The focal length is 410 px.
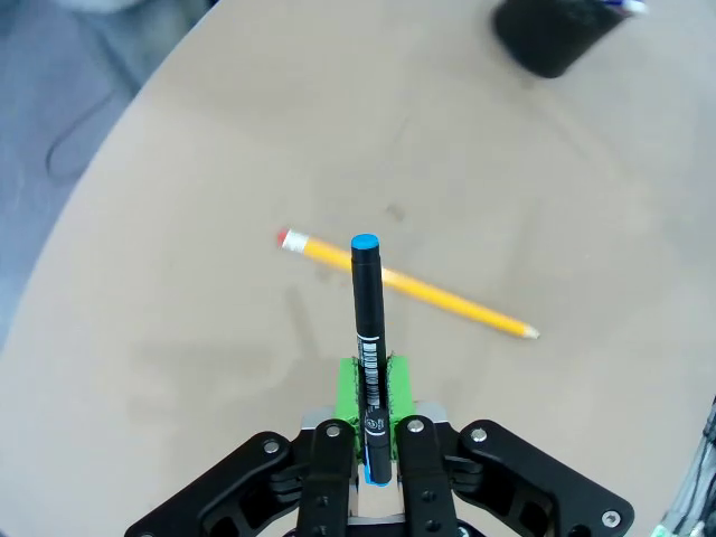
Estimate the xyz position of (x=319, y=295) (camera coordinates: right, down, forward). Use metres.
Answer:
(-0.022, 0.013, 0.237)

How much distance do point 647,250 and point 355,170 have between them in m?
0.256

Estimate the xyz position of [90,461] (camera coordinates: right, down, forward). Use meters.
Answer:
(-0.175, 0.123, 0.204)

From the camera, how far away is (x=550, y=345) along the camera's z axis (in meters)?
0.261

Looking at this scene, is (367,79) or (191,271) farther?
(367,79)

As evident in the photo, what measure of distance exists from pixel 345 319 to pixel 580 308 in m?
0.174

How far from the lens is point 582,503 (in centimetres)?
6.9

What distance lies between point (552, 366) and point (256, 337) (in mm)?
201

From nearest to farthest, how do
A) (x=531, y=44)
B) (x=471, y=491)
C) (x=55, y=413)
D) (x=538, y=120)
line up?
1. (x=471, y=491)
2. (x=55, y=413)
3. (x=531, y=44)
4. (x=538, y=120)

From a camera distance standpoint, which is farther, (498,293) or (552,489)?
(498,293)

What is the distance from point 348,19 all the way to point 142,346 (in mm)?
259

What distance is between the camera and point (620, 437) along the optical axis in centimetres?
26.8

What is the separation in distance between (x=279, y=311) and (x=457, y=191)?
0.446ft

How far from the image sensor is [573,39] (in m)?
0.224

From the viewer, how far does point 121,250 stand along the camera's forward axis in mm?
219

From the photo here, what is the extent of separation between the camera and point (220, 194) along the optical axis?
0.231 meters

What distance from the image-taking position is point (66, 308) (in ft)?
0.689

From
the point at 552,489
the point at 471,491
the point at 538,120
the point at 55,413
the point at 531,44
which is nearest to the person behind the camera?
the point at 552,489

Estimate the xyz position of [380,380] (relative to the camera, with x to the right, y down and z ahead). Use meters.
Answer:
(0.008, 0.037, 0.137)

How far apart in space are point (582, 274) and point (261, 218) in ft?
0.752

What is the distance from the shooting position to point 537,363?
0.847 ft

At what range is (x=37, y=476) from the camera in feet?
0.636

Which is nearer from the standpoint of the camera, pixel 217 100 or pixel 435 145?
pixel 217 100
